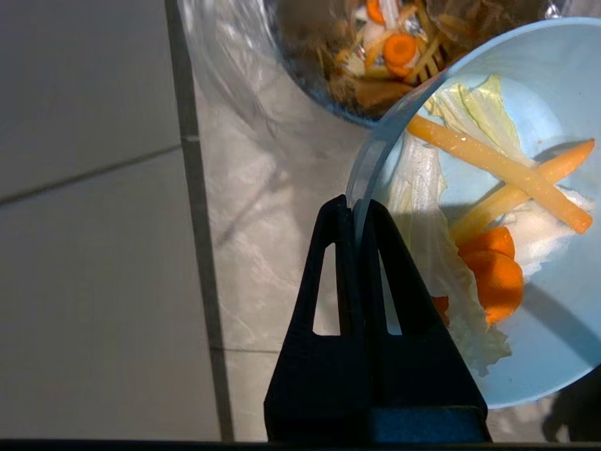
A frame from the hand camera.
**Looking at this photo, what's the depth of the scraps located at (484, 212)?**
5.8 inches.

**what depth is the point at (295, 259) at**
24.8 inches.

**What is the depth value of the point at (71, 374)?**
12.0 inches.

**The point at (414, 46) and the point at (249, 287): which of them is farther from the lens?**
The point at (249, 287).

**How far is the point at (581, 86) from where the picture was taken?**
4.9 inches.

